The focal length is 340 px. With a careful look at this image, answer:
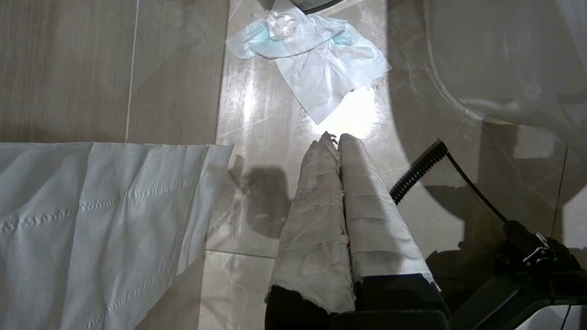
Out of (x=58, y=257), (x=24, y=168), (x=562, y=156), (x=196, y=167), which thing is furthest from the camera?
(x=562, y=156)

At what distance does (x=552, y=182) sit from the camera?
56.0 cm

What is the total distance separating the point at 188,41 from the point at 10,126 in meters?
0.27

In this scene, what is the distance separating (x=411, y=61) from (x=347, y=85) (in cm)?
12.2

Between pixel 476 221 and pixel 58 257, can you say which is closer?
pixel 58 257

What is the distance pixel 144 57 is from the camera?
0.34 m

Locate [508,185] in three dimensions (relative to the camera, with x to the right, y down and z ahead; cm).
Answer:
(37.6, 3.6, 56.4)

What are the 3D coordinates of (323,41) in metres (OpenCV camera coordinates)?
(0.052, -0.212, 0.569)

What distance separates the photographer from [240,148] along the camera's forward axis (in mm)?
591

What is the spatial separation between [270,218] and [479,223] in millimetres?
368

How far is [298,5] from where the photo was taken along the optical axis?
0.55 m

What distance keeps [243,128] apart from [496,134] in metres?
0.44

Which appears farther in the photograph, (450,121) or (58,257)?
(450,121)

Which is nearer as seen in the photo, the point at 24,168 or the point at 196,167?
the point at 24,168

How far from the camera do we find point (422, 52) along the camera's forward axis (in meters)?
0.58

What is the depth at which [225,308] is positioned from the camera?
1.983ft

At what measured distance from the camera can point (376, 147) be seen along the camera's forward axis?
583 mm

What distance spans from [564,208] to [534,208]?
0.175 feet

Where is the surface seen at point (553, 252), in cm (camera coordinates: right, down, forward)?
(33.2, 11.2, 40.9)

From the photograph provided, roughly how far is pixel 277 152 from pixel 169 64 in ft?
0.82

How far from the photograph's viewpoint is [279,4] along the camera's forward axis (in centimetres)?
55.6

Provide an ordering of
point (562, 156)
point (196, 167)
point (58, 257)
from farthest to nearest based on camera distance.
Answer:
point (562, 156)
point (196, 167)
point (58, 257)

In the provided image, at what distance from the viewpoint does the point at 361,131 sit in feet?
1.91
